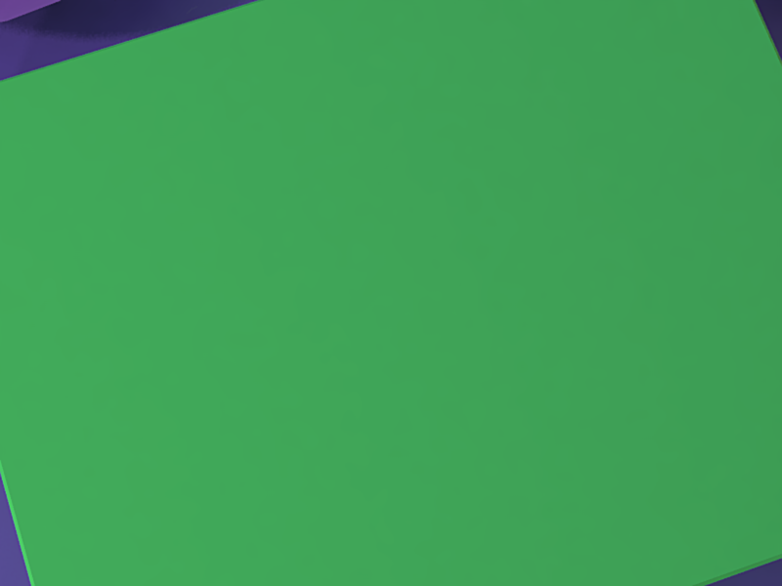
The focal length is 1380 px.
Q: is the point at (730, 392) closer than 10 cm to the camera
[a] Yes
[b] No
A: b
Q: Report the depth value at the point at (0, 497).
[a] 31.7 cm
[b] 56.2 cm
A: a
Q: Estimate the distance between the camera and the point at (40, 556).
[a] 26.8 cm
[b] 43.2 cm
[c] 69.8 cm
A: a
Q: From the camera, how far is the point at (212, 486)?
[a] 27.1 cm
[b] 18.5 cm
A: a
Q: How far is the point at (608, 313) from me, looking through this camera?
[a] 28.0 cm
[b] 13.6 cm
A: a
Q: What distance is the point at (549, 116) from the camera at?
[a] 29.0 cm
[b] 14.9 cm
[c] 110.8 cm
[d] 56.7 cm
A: a
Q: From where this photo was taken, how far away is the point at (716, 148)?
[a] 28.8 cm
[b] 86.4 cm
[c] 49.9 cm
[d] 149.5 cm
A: a
